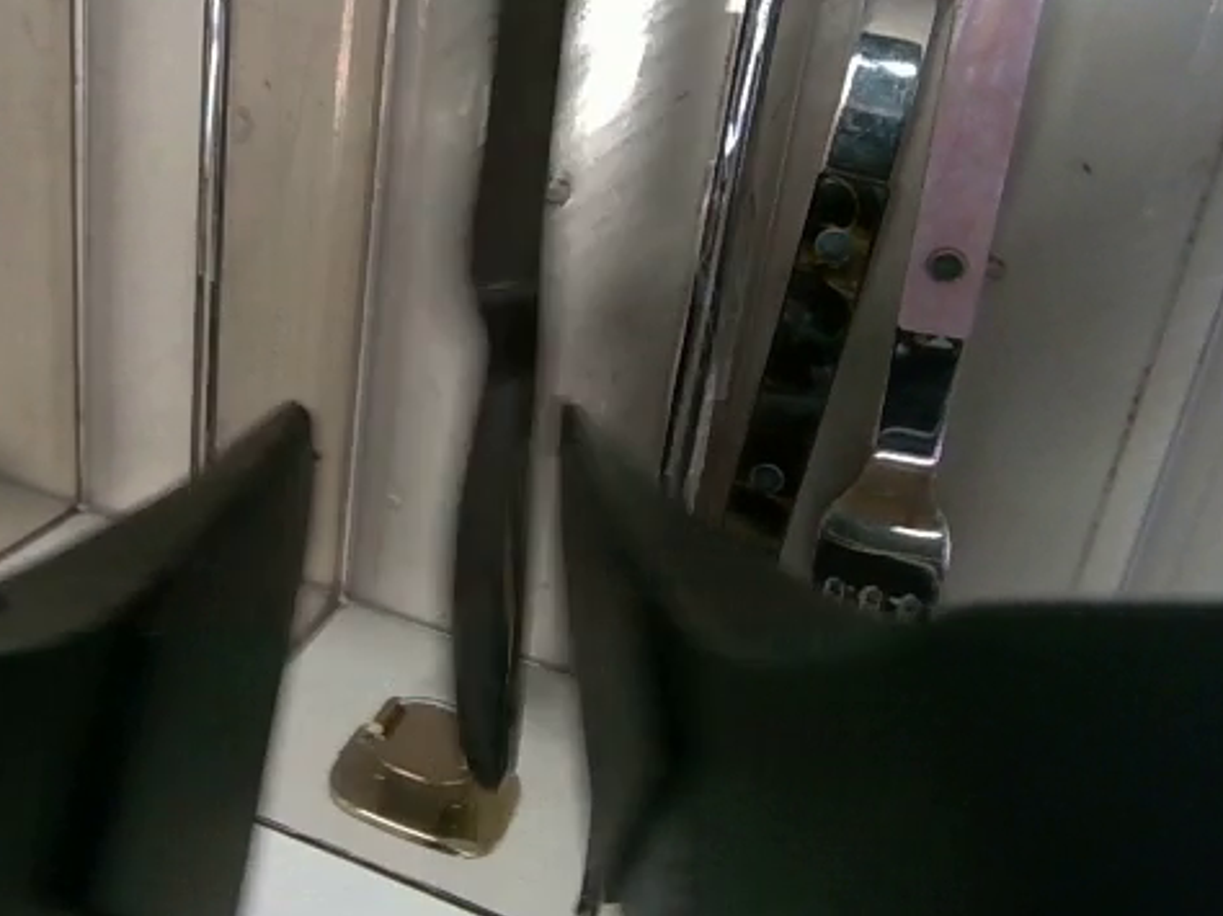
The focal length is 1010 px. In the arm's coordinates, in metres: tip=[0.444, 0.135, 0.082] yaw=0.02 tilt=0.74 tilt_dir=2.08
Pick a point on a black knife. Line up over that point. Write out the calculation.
Black knife: pixel (509, 210)
Going straight down, the gripper lands at: (571, 328)
Offset right in the image: about -0.014 m
Offset up in the image: about 0.023 m
Image right, in the arm's axes = (cos(yaw), sin(yaw)) = (cos(0.02), sin(0.02)) = (1.000, 0.020)
Image up, in the arm's axes = (-sin(yaw), cos(yaw)) = (-0.020, 1.000)
Move = offset right * image right + offset up * image up = -0.014 * (1.000, 0.020) + 0.023 * (-0.020, 1.000) = (-0.014, 0.023) m
Target = tip + move = (0.444, 0.135) + (-0.014, 0.023) = (0.430, 0.158) m
Distance to move = sqrt((-0.014)^2 + 0.023^2) = 0.027 m
Lined up to begin with (within 0.02 m)? 0.027 >= 0.02, so no
